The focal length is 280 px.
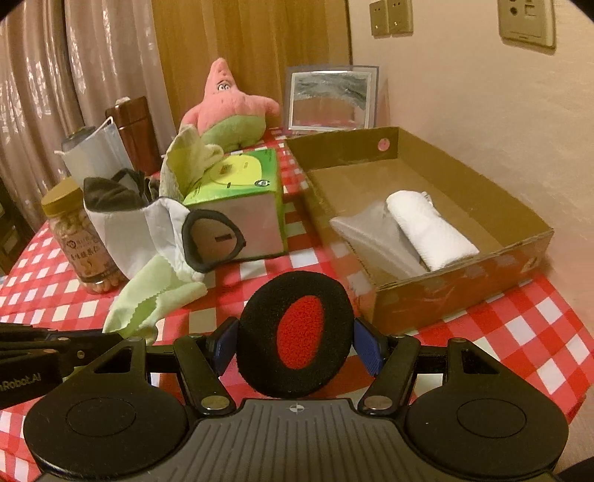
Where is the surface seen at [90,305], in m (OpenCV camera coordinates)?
(-0.260, 0.062, 0.275)

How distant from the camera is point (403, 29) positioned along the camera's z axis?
0.363m

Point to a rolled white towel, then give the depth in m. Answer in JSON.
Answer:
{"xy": [430, 230], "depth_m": 0.260}

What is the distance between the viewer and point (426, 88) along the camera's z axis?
384 mm

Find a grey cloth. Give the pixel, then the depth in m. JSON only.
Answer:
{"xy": [374, 233], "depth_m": 0.218}

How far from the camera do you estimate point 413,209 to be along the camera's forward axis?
287 mm

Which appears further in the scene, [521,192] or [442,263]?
[521,192]

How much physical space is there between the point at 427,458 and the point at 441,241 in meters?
0.243

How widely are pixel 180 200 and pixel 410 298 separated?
235 millimetres

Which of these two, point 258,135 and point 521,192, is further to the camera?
point 258,135

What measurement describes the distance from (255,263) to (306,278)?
13.1cm

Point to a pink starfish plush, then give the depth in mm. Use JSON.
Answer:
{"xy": [230, 107], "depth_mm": 531}

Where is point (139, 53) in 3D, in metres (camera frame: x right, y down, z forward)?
(-0.891, -1.147, 1.061)

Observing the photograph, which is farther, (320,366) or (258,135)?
(258,135)

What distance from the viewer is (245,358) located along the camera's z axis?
5.64 inches

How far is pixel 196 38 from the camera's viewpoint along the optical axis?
0.510m

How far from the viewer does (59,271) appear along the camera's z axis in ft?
1.095

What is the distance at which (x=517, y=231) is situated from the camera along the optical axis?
0.241 m

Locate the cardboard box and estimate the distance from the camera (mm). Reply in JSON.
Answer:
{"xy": [464, 274], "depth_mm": 180}

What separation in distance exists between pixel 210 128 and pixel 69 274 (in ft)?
1.366

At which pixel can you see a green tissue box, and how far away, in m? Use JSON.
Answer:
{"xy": [241, 185], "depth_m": 0.259}

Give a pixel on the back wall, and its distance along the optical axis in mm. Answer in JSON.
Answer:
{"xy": [464, 93], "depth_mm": 301}

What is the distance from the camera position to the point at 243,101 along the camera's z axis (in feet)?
1.791
